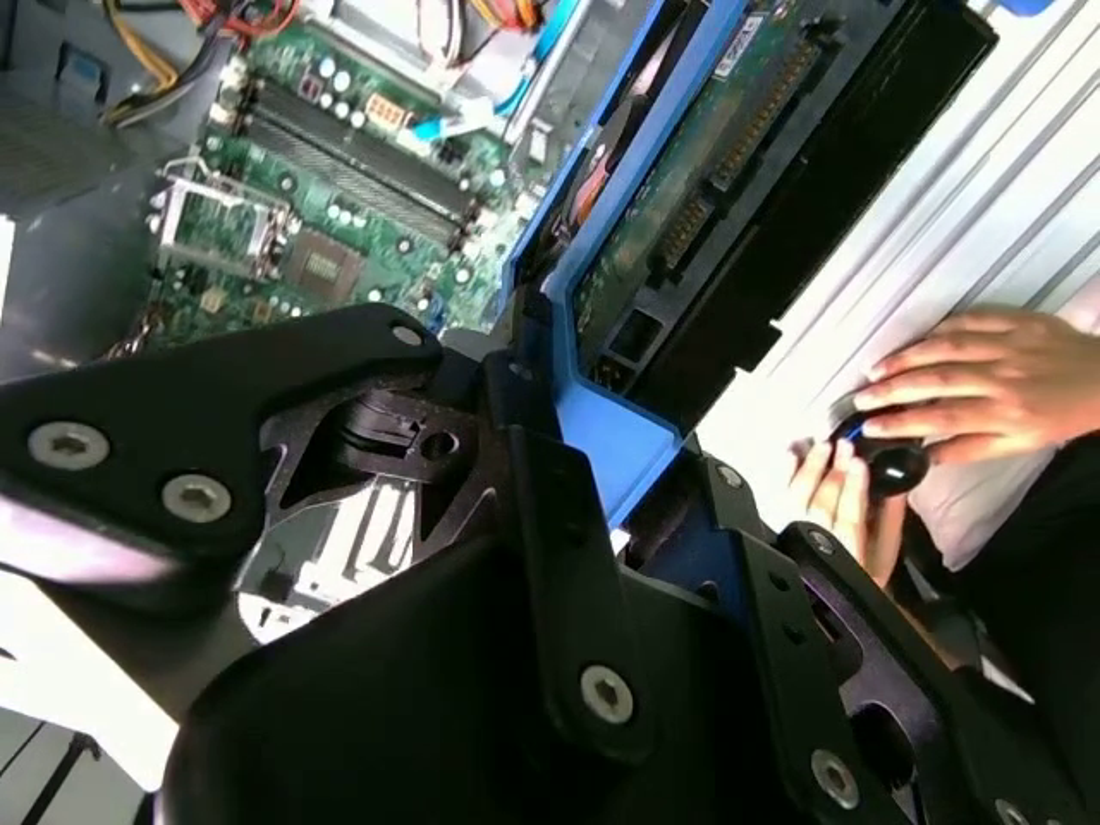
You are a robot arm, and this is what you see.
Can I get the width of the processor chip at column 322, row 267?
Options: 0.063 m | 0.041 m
0.041 m
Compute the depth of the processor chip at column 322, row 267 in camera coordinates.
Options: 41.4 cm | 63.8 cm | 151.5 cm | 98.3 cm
41.4 cm
